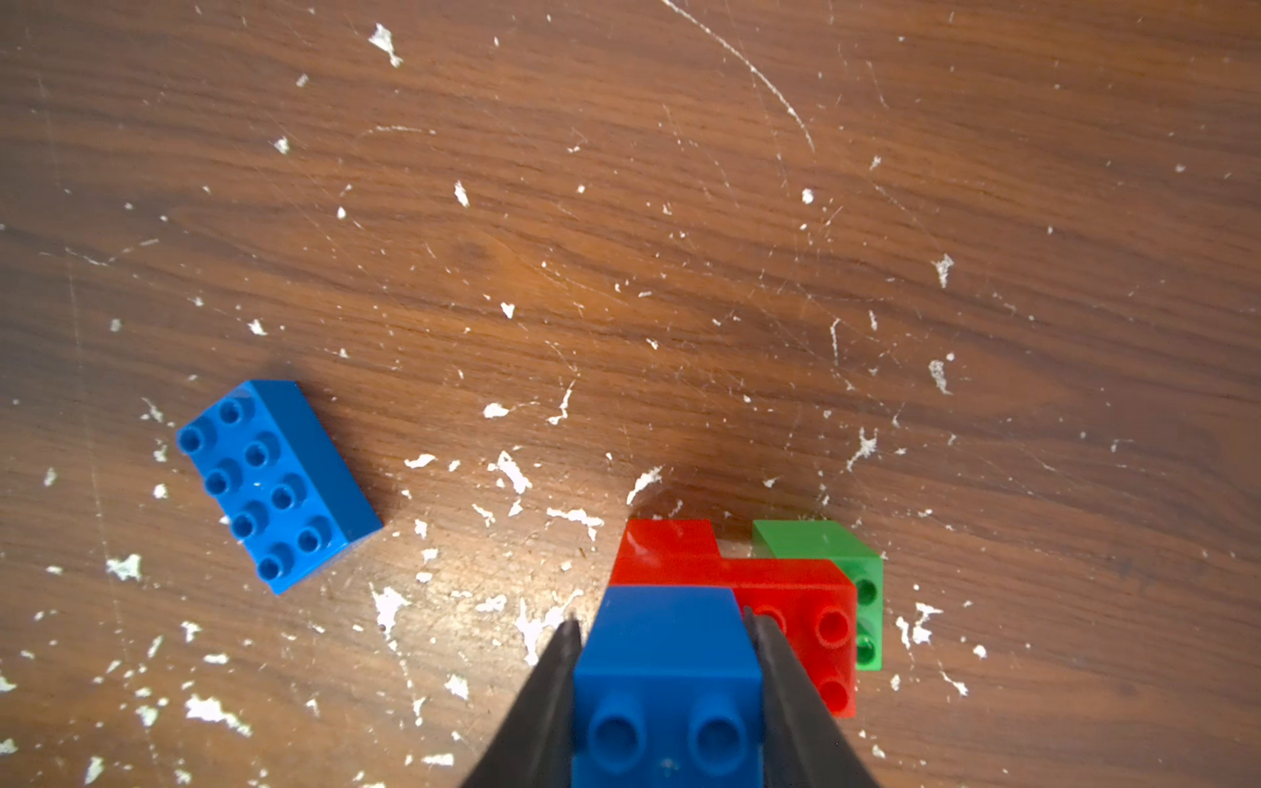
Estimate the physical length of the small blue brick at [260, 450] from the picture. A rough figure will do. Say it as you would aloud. Six centimetres
